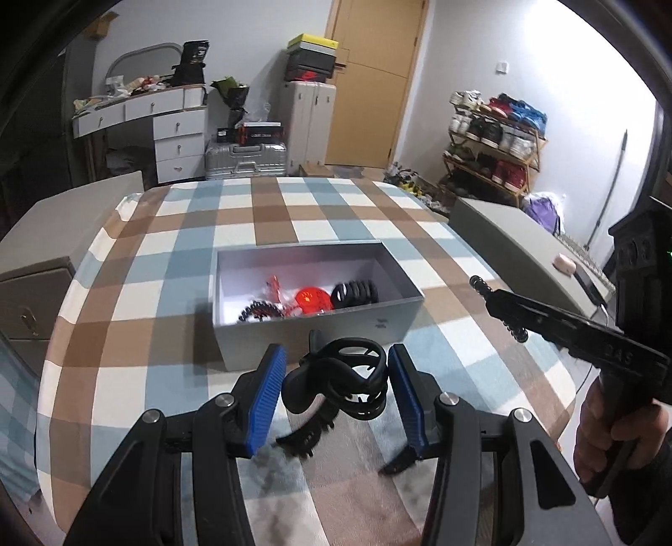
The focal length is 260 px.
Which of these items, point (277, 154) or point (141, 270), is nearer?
point (141, 270)

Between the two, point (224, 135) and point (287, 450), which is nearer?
point (287, 450)

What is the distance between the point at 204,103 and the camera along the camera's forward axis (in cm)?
121.5

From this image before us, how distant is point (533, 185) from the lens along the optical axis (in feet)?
3.787

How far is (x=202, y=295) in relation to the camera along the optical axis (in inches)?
10.48

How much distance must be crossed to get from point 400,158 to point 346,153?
58.9 centimetres

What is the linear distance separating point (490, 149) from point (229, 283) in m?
1.790

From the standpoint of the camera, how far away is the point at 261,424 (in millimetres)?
75

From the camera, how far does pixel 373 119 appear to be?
2.016 meters

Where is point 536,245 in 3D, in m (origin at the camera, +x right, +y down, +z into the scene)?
(0.461, -0.097, 0.463)

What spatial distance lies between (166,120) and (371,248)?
63.05 inches

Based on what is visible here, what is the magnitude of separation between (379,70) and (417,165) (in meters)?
0.993

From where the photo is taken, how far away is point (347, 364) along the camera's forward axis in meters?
0.112

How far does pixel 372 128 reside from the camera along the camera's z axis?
6.824 ft

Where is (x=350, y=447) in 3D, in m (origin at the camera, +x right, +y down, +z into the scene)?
(0.011, 0.126, 0.175)

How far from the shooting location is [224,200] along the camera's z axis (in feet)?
1.480

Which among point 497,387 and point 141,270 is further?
point 141,270

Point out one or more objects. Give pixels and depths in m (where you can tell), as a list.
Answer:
- open grey box [399,269]: 0.258 m
- checked desk [168,261]: 0.297 m
- dark spiral tie [258,311]
- red ornament [310,298]: 0.280 m
- black coiled hair tie [355,292]
